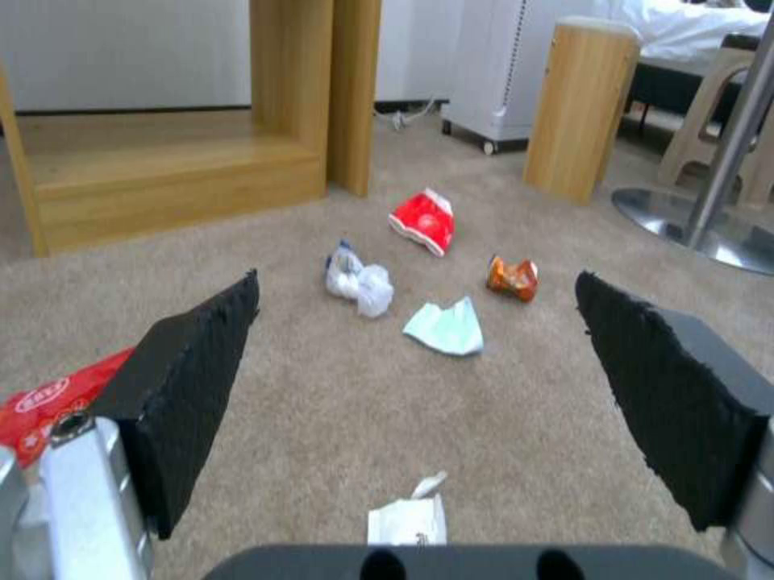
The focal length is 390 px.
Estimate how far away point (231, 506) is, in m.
0.397
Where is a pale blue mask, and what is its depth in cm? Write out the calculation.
Location: (445, 326)
Endpoints: (407, 335), (479, 324)
Span in pixels = √((479 - 407)² + (335 - 324)²) = 73 px
Physical span ≈ 11.7 cm
Depth = focal length × physical span / span in pixels = 390 × 11.7 / 73 = 62.5 cm
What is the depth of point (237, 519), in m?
0.389
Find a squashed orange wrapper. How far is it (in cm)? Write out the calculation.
Location: (513, 277)
Endpoints: (486, 274), (539, 283)
Span in pixels = √((539 - 486)² + (283 - 274)²) = 54 px
Physical span ≈ 10.1 cm
Depth = focal length × physical span / span in pixels = 390 × 10.1 / 54 = 72.9 cm
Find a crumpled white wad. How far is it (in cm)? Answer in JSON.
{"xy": [359, 283], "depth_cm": 65.8}
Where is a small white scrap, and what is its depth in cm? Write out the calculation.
Location: (408, 516)
Endpoints: (374, 509), (444, 508)
Span in pixels = √((444 - 374)² + (509 - 508)²) = 70 px
Physical span ≈ 7.4 cm
Depth = focal length × physical span / span in pixels = 390 × 7.4 / 70 = 41.2 cm
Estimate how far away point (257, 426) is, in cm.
47.0
